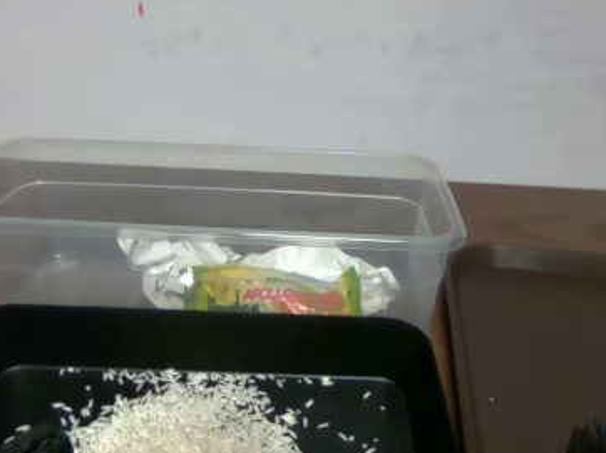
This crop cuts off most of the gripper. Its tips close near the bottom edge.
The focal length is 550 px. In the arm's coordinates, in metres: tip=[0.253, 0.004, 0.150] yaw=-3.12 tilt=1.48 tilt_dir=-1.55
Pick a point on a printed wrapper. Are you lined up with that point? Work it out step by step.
Printed wrapper: pixel (273, 296)
Where the gripper would land, going straight down: below the image
Gap right in the image ~ -0.022 m
Gap up in the image ~ 0.224 m
Image right, in the arm's axes = (cos(yaw), sin(yaw)) = (cos(-3.12), sin(-3.12)) = (-1.000, -0.022)
Image up, in the arm's axes = (-sin(yaw), cos(yaw)) = (0.022, -1.000)
Move = gap right * image right + gap up * image up = -0.022 * (-1.000, -0.022) + 0.224 * (0.022, -1.000) = (0.027, -0.224) m
Goal = tip + move = (0.253, 0.004) + (0.027, -0.224) = (0.280, -0.220) m
Length of the move = sqrt(0.027**2 + (-0.224)**2) = 0.226 m
Lined up (within 0.02 m)? 0.226 >= 0.02, so no
